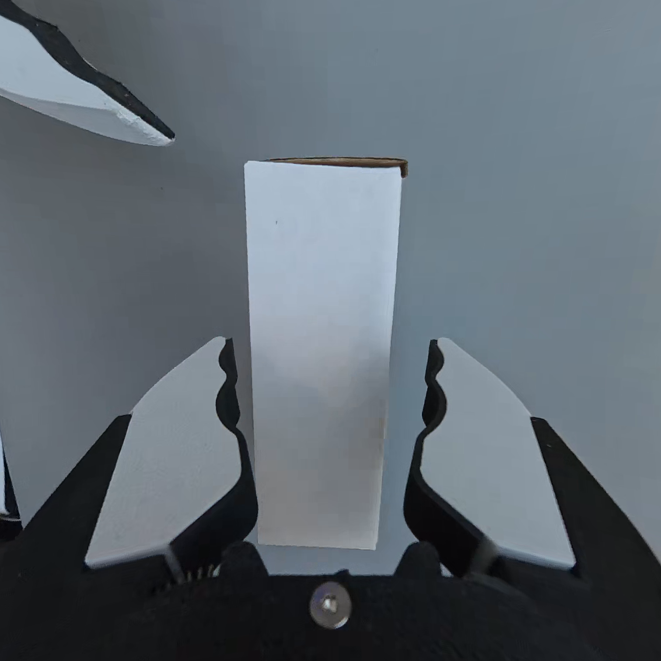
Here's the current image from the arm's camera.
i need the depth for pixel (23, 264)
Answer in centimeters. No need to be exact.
approximately 24cm
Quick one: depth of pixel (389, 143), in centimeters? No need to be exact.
approximately 22cm
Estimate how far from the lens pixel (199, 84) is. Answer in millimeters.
approximately 216mm
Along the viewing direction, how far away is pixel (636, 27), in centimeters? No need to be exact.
approximately 20cm
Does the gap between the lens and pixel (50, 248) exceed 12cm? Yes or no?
yes
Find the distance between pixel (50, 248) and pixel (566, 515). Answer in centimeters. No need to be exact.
approximately 30cm
